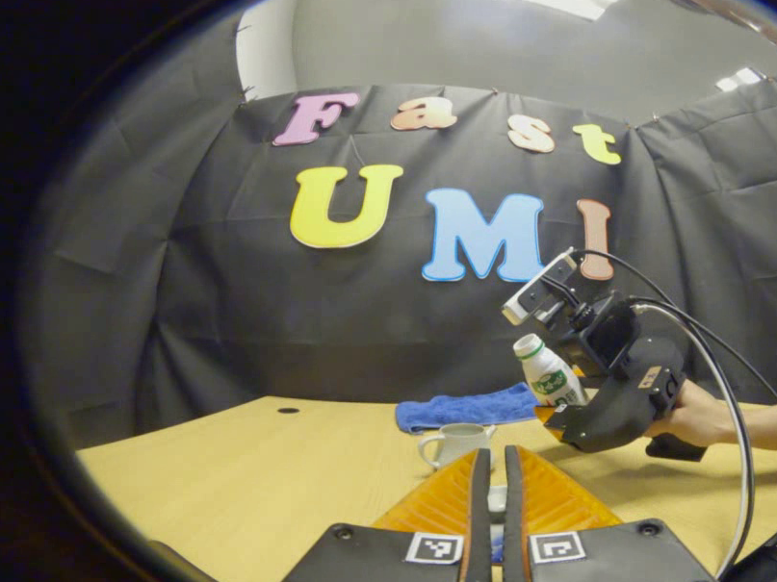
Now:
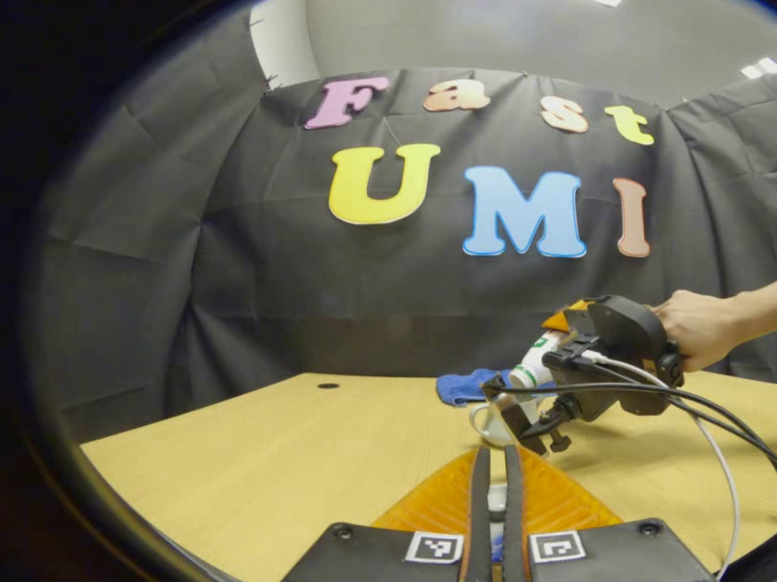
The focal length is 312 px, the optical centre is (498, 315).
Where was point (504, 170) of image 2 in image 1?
[466, 193]
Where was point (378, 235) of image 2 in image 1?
[338, 258]
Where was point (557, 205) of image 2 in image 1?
[519, 229]
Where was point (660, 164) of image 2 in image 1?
[626, 184]
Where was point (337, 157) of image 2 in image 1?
[301, 177]
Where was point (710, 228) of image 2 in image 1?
[675, 248]
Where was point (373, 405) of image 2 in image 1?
[330, 433]
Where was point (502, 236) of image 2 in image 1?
[462, 261]
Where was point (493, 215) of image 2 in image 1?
[453, 240]
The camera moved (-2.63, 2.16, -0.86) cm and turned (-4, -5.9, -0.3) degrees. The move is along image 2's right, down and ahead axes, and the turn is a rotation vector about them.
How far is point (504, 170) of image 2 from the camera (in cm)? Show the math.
In image 1: (466, 193)
Lens distortion: too large to triangulate
Estimated depth ~ 88.1 cm
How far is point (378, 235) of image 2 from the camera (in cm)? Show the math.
In image 1: (338, 258)
Lens distortion: too large to triangulate
Estimated depth ~ 81.6 cm
